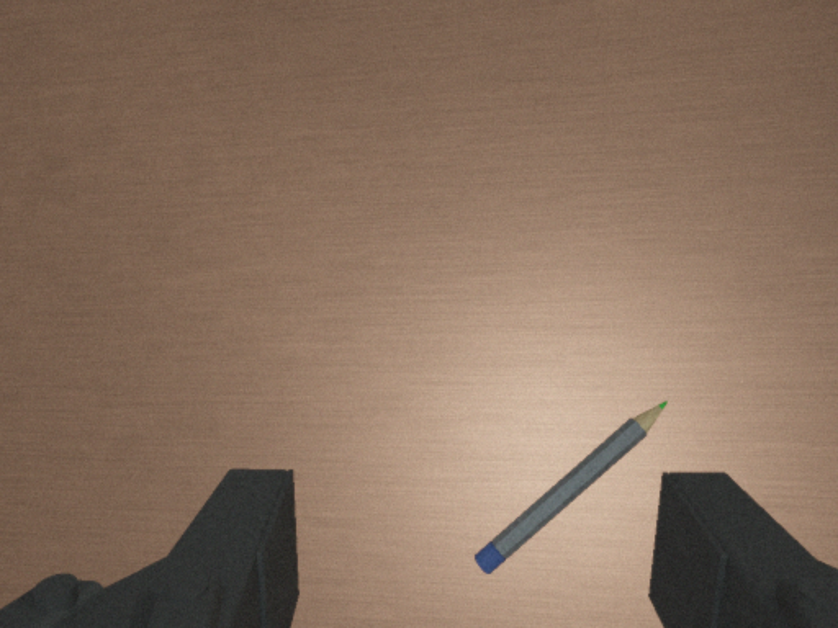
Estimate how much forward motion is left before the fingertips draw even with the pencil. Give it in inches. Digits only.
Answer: 7.1
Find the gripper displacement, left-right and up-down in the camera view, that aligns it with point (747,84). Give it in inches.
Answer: 6.1 right and 3.4 up
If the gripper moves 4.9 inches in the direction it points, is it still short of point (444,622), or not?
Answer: yep
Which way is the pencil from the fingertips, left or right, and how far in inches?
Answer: 2.3 right
